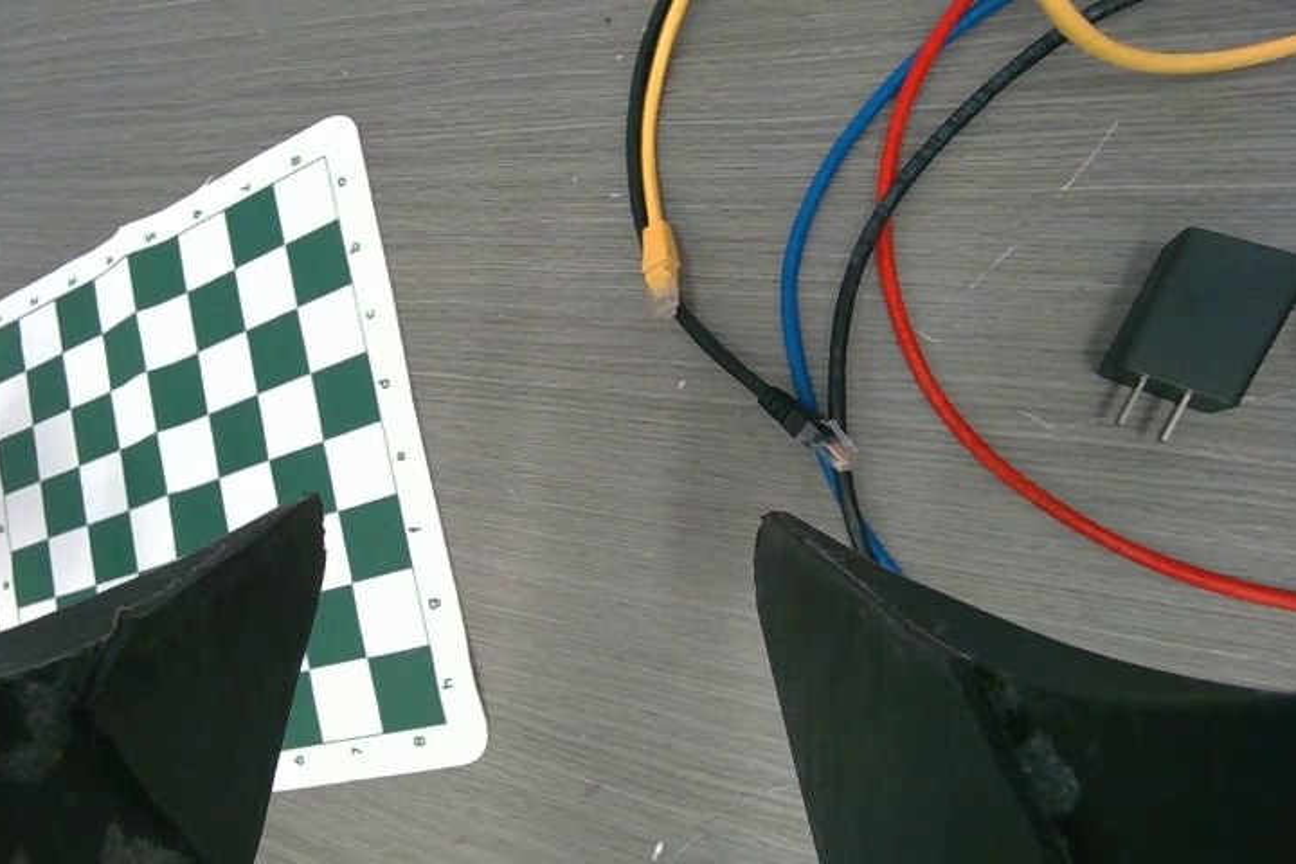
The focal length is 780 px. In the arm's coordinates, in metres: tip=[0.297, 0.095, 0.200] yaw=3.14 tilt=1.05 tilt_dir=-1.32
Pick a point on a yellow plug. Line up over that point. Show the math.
Yellow plug: at (661, 256)
Where the gripper would land: (724, 525)
Gap right in the picture: about -0.018 m
Gap up in the picture: about 0.109 m
Picture right, in the arm's axes = (cos(yaw), sin(yaw)) = (cos(3.14), sin(3.14)) = (-1.000, 0.002)
Picture up, in the arm's axes = (-sin(yaw), cos(yaw)) = (-0.002, -1.000)
Move = gap right * picture right + gap up * picture up = -0.018 * (-1.000, 0.002) + 0.109 * (-0.002, -1.000) = (0.018, -0.109) m
New position = tip + move = (0.297, 0.095) + (0.018, -0.109) = (0.315, -0.014) m
Length of the move = sqrt(0.018^2 + (-0.109)^2) = 0.110 m
Lined up before the move (within 0.02 m)? 0.110 >= 0.02, so no
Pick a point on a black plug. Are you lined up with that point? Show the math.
Black plug: at (1223, 288)
Where the gripper would land: (724, 525)
Gap right in the picture: about 0.161 m
Gap up in the picture: about 0.072 m
Picture right, in the arm's axes = (cos(yaw), sin(yaw)) = (cos(3.14), sin(3.14)) = (-1.000, 0.002)
Picture up, in the arm's axes = (-sin(yaw), cos(yaw)) = (-0.002, -1.000)
Move = gap right * picture right + gap up * picture up = 0.161 * (-1.000, 0.002) + 0.072 * (-0.002, -1.000) = (-0.161, -0.072) m
New position = tip + move = (0.297, 0.095) + (-0.161, -0.072) = (0.136, 0.023) m
Length of the move = sqrt((-0.161)^2 + (-0.072)^2) = 0.176 m
Lined up (within 0.02 m)? 0.176 >= 0.02, so no
